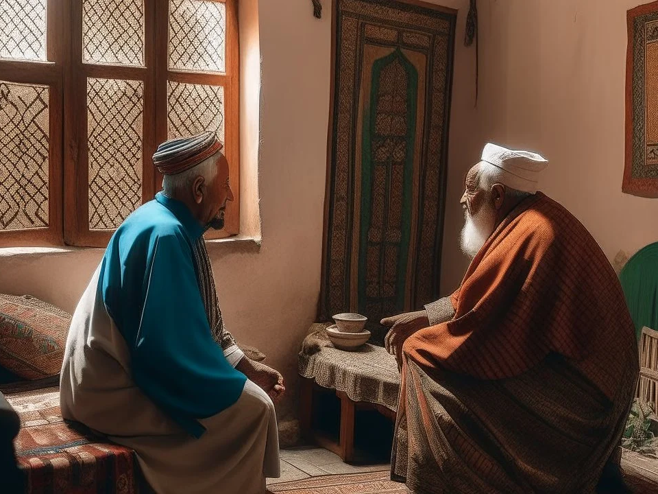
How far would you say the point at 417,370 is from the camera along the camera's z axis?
3.05m

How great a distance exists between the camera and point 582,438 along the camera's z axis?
114 inches

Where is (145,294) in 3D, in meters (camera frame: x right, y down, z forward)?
(-0.55, 0.14, 2.33)

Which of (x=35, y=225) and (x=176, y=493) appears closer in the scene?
(x=176, y=493)

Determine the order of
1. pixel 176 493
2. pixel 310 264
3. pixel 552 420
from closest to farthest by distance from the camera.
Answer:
1. pixel 176 493
2. pixel 552 420
3. pixel 310 264

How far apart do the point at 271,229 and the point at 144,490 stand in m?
2.26

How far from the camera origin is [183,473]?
2369mm

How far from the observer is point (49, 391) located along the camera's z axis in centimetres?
313

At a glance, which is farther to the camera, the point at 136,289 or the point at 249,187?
the point at 249,187

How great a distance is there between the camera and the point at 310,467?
405 cm

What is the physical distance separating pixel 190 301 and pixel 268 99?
2.22 metres

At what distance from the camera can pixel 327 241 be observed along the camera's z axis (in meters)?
4.69

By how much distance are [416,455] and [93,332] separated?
1.29 meters

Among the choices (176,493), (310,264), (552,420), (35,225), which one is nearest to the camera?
(176,493)

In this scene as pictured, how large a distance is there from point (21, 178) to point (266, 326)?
1.56m

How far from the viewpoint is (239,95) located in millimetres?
4490

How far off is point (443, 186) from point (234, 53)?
163 centimetres

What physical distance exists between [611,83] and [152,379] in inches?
123

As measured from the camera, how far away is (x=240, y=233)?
459 cm

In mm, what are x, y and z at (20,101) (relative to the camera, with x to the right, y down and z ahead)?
(-1523, -715, 3826)

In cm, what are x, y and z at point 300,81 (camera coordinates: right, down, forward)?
(-16, -95, 447)

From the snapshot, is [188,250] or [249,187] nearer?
[188,250]

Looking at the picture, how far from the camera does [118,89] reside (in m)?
4.09
